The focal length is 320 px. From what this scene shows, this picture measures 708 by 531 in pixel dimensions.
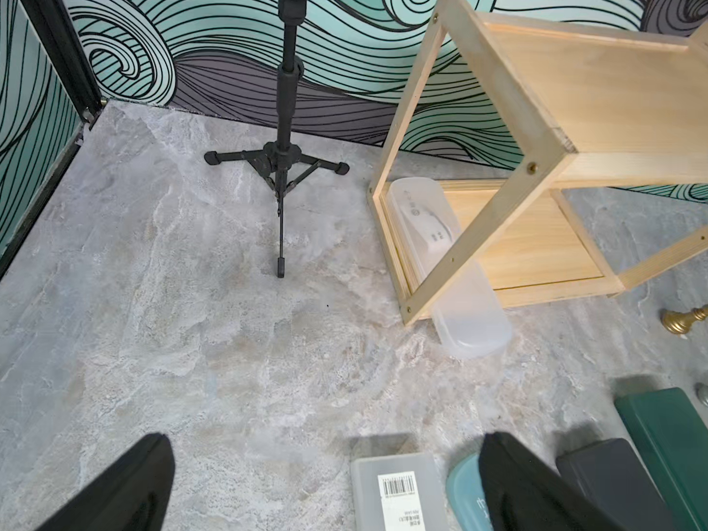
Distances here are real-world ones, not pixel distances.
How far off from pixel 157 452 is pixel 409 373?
28.9cm

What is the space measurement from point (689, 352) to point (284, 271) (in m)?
0.519

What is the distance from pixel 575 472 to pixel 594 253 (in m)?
0.270

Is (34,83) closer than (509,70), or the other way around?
(509,70)

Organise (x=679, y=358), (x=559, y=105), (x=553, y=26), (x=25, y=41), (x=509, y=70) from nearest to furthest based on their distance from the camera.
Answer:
(x=509, y=70) → (x=559, y=105) → (x=553, y=26) → (x=25, y=41) → (x=679, y=358)

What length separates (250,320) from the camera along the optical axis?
32.9cm

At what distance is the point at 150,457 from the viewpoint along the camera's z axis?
8.0 cm

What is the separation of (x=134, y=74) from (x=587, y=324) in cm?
67.6

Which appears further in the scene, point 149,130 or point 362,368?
point 149,130

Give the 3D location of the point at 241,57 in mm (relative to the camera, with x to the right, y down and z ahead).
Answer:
(-153, -262, 423)

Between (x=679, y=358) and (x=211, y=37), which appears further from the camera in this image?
(x=679, y=358)

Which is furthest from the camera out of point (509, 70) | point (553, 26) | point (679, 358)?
point (679, 358)

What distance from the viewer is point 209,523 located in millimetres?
246

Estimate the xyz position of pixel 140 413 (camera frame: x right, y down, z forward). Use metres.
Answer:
(-0.185, 0.120, 0.267)

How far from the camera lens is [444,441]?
321 mm

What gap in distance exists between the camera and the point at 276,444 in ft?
0.928

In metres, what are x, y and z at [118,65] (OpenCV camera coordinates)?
(-0.323, -0.257, 0.417)

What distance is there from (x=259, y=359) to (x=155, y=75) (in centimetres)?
40.2

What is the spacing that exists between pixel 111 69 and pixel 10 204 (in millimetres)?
212

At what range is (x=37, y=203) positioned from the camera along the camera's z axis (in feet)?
1.260

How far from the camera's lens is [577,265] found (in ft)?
1.474

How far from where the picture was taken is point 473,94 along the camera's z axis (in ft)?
1.593

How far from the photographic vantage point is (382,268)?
399 mm
